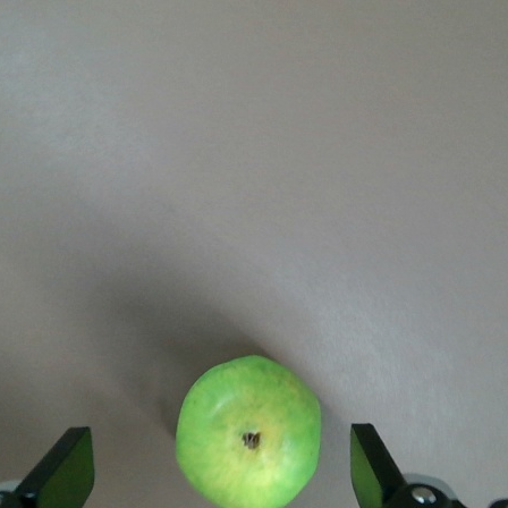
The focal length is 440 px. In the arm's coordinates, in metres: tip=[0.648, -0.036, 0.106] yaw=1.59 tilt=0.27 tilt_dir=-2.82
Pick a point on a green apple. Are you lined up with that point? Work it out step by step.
Green apple: at (250, 420)
Going straight down, the gripper lands at: (234, 414)
Gap right in the picture ≈ 0.007 m
Gap up in the picture ≈ -0.003 m
Picture right, in the arm's axes = (cos(yaw), sin(yaw)) = (cos(1.59), sin(1.59)) = (-0.019, 1.000)
Picture up, in the arm's axes = (-sin(yaw), cos(yaw)) = (-1.000, -0.019)
Move = gap right × picture right + gap up × picture up = 0.007 × (-0.019, 1.000) + (-0.003) × (-1.000, -0.019) = (0.003, 0.007) m
New position = tip + move = (0.648, -0.036) + (0.003, 0.007) = (0.651, -0.029) m
Length of the move = √(0.003² + 0.007²) = 0.008 m
Lined up (within 0.02 m)? 0.008 < 0.02, so yes
